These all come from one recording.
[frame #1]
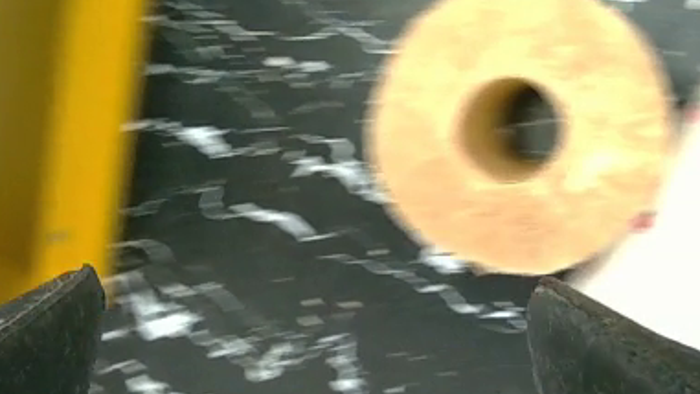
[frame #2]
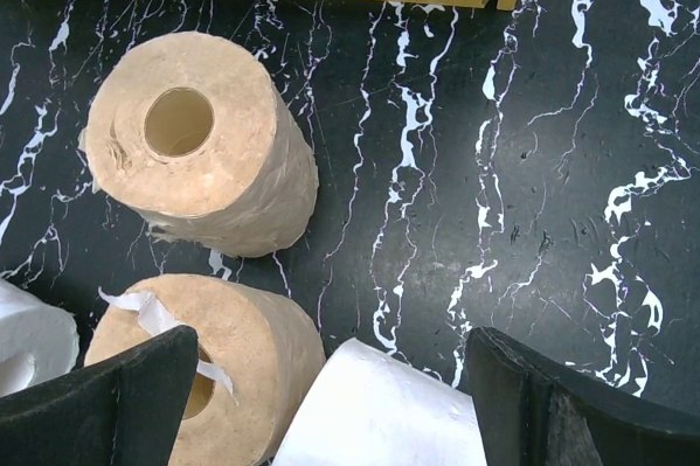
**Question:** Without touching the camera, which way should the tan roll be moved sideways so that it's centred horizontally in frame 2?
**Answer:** right

